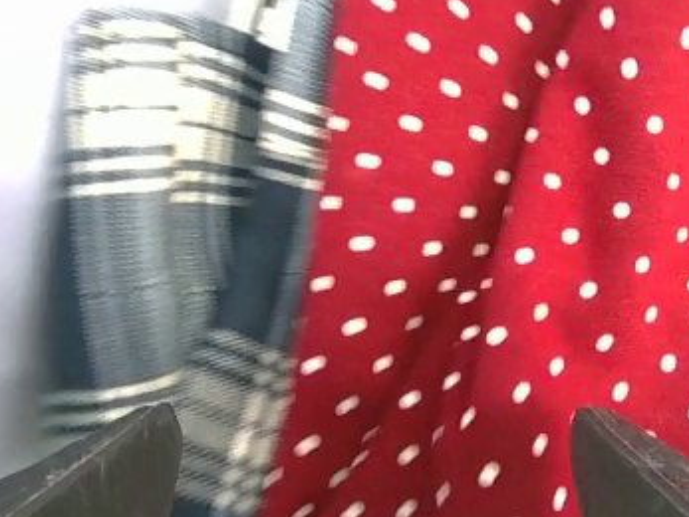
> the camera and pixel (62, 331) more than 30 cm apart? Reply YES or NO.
NO.
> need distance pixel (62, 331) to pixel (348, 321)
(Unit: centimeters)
Approximately 6.9 cm.
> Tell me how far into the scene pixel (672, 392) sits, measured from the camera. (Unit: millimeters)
179 mm from the camera.
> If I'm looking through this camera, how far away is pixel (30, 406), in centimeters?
Pixel (30, 406) sits about 19.7 cm away.
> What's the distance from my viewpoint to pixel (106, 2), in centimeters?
About 21.3 cm from the camera.
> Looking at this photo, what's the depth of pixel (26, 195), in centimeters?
Roughly 19.2 cm.
